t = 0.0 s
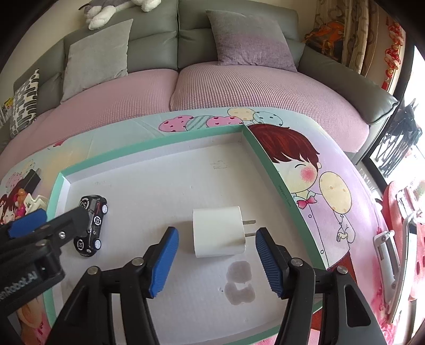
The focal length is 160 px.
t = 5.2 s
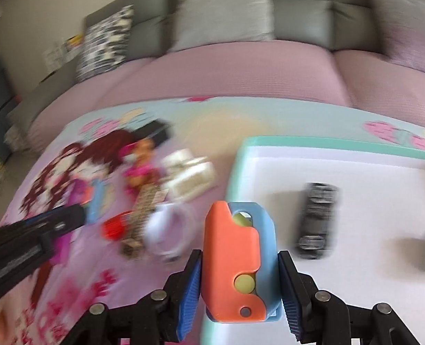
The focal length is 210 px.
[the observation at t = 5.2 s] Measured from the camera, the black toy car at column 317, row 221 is 15.5 centimetres away.
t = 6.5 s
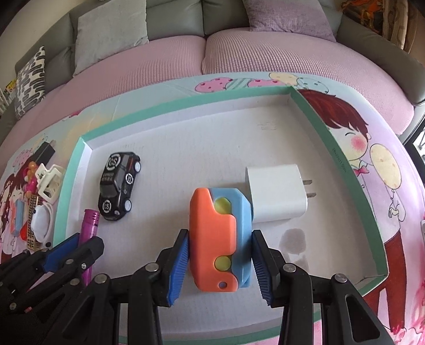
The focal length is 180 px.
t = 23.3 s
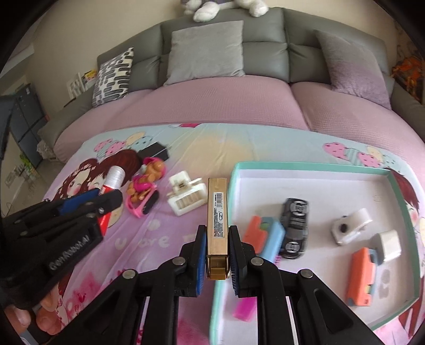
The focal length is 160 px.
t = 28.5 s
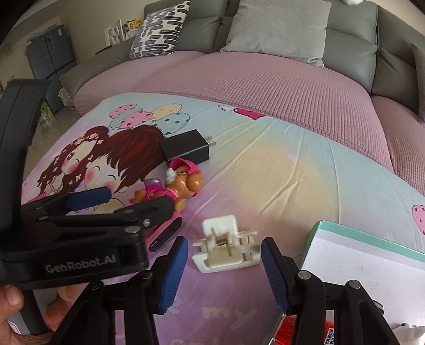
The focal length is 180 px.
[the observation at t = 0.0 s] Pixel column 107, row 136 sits 25.3 centimetres from the camera.
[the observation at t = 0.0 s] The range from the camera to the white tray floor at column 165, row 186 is 18.6 centimetres.
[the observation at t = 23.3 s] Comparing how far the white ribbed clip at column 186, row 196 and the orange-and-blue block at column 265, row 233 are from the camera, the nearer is the orange-and-blue block.
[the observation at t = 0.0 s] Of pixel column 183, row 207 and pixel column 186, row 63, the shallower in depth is pixel column 183, row 207.
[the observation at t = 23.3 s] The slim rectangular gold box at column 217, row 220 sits 11.3 centimetres from the camera.
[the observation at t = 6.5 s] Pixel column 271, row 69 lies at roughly 32.8 centimetres from the camera.
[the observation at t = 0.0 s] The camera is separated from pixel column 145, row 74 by 52.7 centimetres.
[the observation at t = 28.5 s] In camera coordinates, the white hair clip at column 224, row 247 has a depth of 11.2 centimetres.
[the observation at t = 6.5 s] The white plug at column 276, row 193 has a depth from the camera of 12.1 centimetres.
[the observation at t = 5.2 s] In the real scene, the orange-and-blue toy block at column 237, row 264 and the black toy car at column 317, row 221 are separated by 9.3 centimetres, point to point.
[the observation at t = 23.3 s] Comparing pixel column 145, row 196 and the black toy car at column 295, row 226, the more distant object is pixel column 145, row 196.
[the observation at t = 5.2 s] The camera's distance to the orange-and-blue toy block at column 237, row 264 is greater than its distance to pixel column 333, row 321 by 4.8 centimetres.
